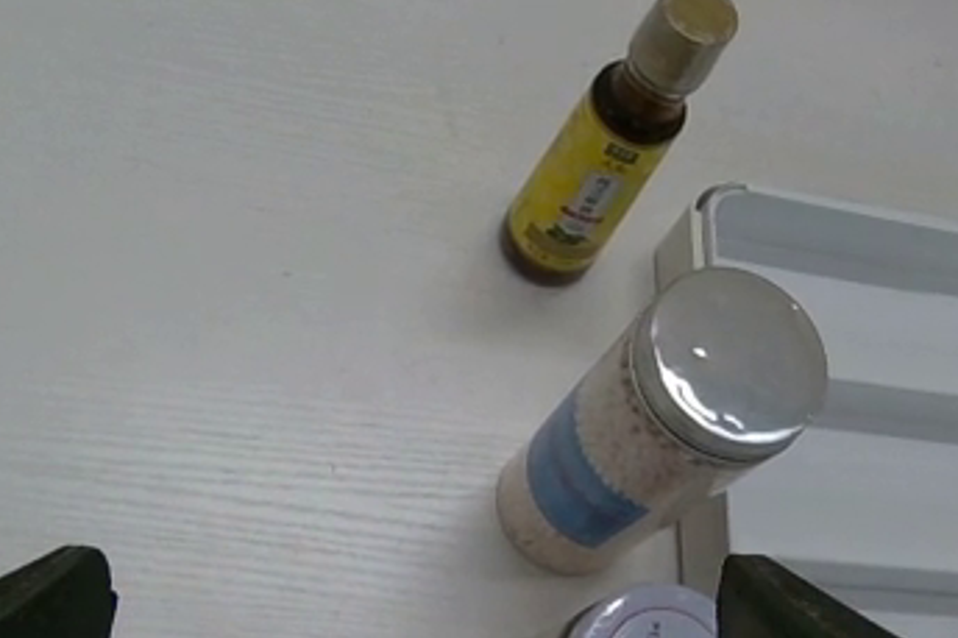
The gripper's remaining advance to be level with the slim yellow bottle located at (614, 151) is 256 mm.
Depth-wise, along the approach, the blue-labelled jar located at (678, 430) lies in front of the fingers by 119 mm.
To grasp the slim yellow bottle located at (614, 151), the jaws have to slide right.
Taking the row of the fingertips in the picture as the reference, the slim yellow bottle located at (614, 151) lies above it.
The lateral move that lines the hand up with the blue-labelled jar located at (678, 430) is 70 mm right.
